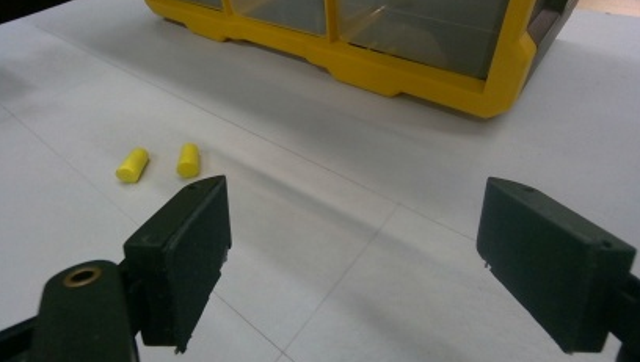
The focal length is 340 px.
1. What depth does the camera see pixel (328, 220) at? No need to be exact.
0.18 m.
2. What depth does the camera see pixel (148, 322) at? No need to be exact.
0.07 m.
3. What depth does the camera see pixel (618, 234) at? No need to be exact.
0.16 m.
